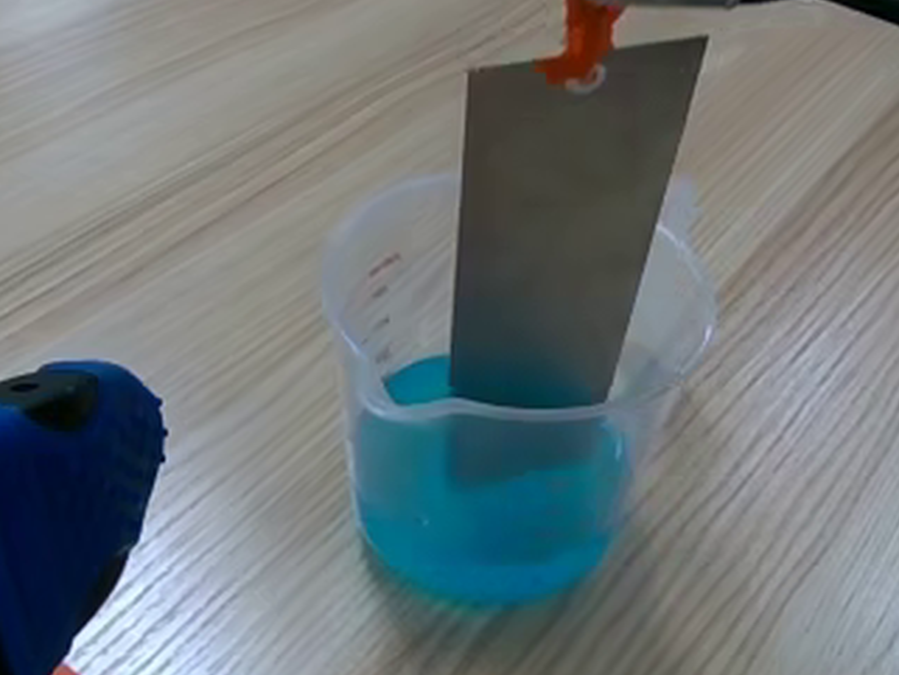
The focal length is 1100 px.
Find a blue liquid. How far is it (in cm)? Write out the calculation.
Pixel: (485, 511)
Endpoints: (358, 506), (621, 513)
Size in the image = √((621 - 358)² + (513 - 506)²) = 263 px
Actual size ≈ 6.9 cm
Depth = focal length · actual size / size in the image = 1100 · 6.9 / 263 = 28.9 cm
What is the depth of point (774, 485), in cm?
33.8
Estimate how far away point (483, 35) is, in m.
0.54
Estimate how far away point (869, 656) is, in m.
0.30
